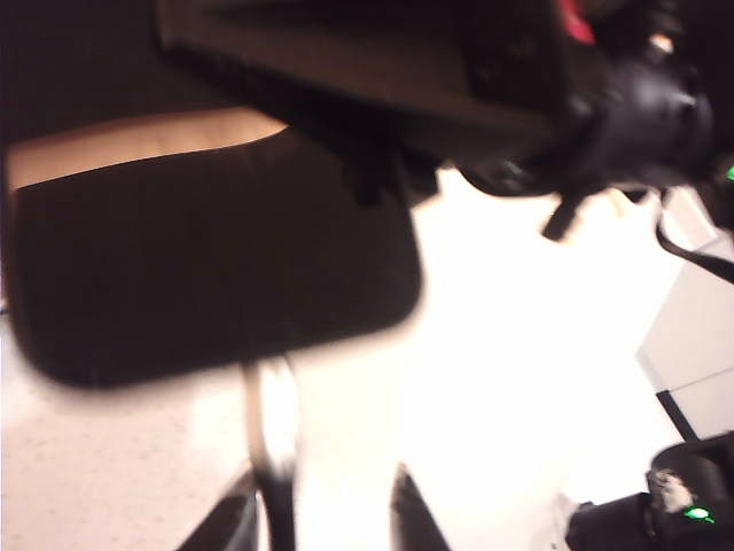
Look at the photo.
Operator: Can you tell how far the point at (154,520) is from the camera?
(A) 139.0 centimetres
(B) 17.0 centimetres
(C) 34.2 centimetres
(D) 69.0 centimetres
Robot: (B) 17.0 centimetres
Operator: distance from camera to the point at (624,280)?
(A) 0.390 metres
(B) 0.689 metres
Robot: (B) 0.689 metres
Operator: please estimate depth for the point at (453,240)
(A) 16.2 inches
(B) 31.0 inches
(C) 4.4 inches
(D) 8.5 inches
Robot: (A) 16.2 inches
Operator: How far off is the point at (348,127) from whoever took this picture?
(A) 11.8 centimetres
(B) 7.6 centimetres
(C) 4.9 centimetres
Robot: (A) 11.8 centimetres
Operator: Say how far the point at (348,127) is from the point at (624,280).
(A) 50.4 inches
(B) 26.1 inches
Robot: (B) 26.1 inches
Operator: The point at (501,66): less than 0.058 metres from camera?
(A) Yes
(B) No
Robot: (B) No
